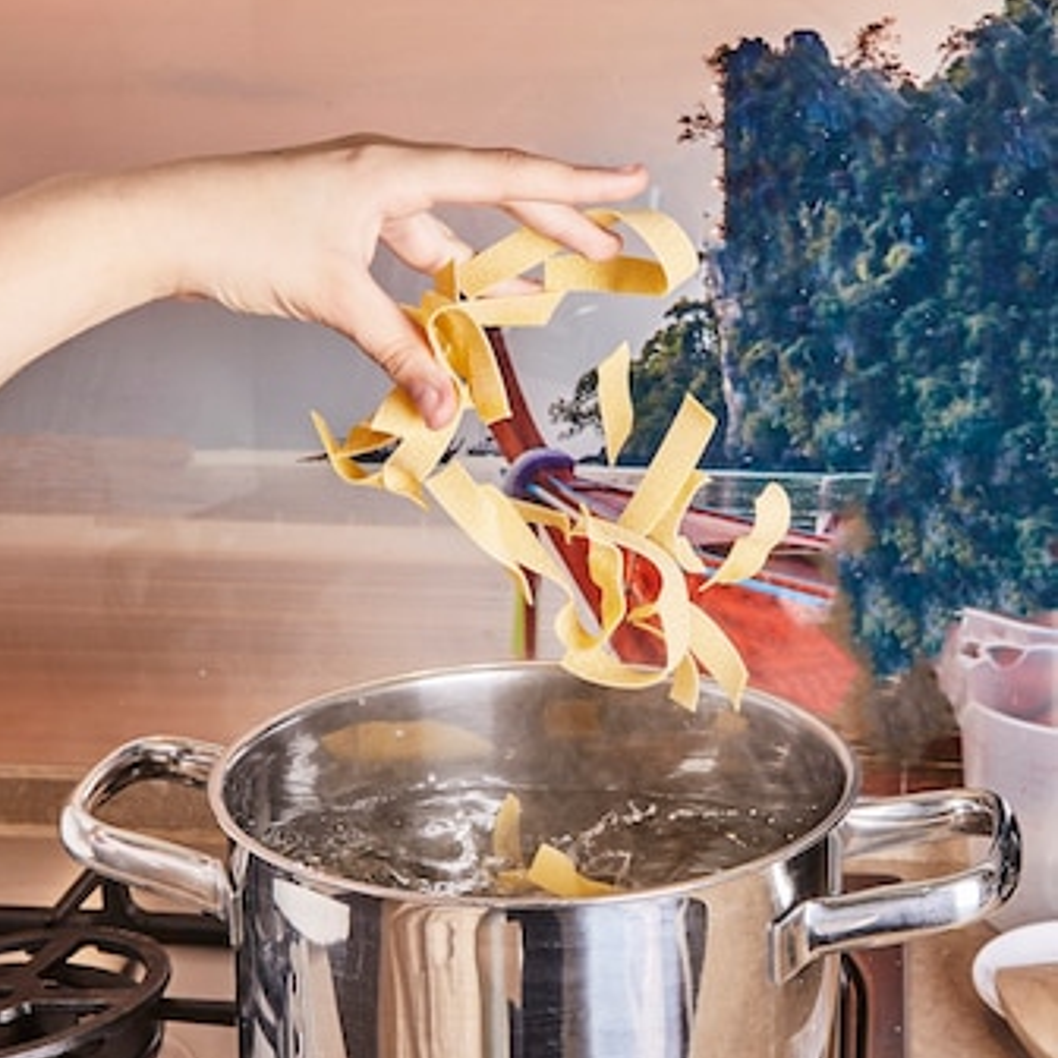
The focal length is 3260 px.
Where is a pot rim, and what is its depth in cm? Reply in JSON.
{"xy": [511, 898], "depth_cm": 113.5}
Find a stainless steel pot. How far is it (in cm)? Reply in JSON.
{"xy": [536, 1006], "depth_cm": 112.0}
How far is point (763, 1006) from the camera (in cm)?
116.2
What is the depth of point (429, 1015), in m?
1.130
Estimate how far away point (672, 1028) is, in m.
1.137
